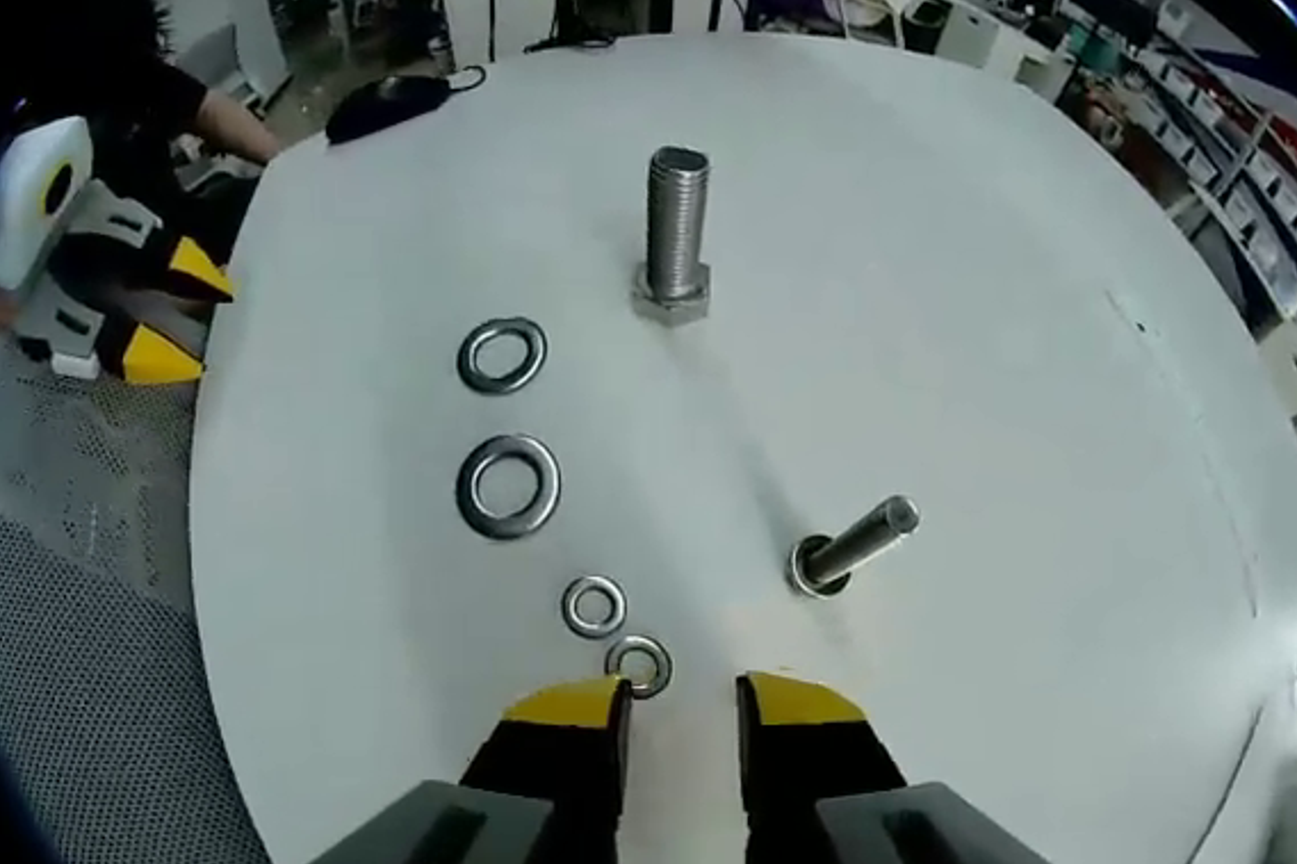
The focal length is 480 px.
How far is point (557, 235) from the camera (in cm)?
20.2
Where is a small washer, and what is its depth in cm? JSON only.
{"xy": [591, 584], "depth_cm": 14.1}
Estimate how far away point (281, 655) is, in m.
0.124
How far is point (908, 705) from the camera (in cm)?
12.7
